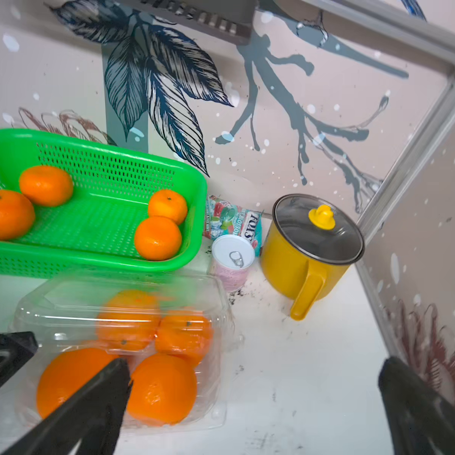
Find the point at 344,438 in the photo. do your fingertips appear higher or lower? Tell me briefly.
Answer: The fingertips are higher in the photo.
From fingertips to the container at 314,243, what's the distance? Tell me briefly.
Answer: Estimated at 329 mm.
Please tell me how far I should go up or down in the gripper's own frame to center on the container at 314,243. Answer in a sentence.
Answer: Go 121 mm down.
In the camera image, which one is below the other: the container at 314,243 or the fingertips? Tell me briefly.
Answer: In the camera image, the fingertips are below the container at 314,243.
